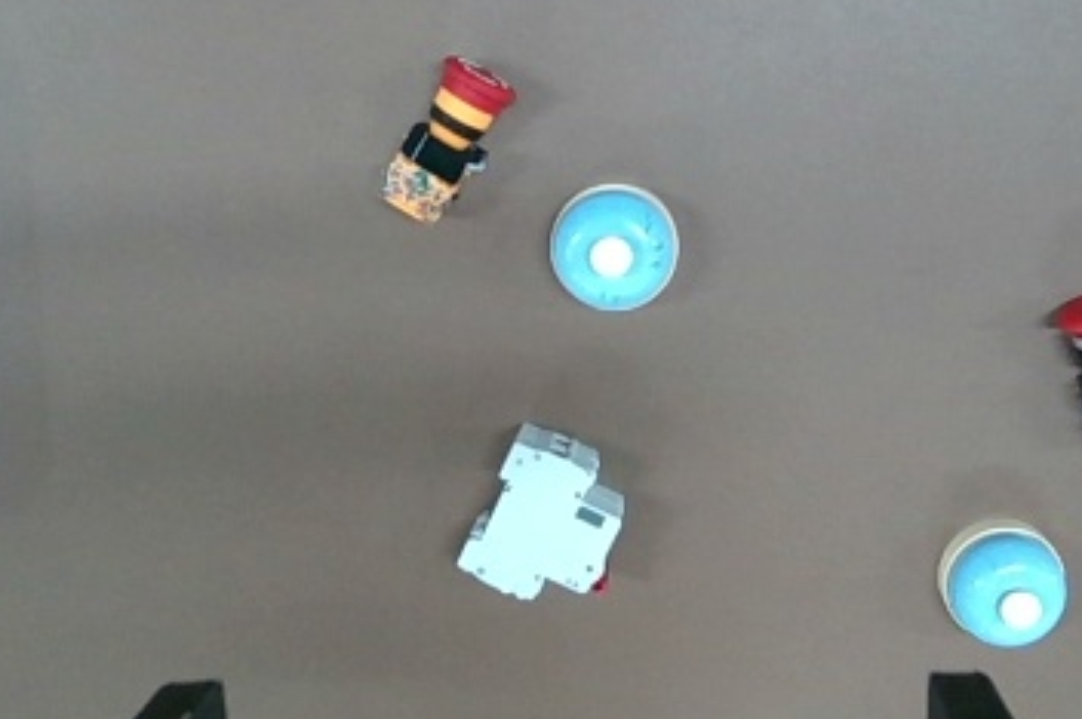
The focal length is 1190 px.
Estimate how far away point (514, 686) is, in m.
0.649
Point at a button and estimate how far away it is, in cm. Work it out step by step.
Position in the image: (444, 136)
Opposite edges: (407, 217), (487, 71)
Size in pixels = √((487 - 407)² + (217 - 71)²) = 166 px
Physical size ≈ 8.1 cm
Depth = focal length × physical size / size in pixels = 1190 × 8.1 / 166 = 58.1 cm
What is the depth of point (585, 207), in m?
0.576
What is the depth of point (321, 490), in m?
0.632
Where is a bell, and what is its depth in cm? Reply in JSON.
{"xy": [610, 244], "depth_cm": 56.6}
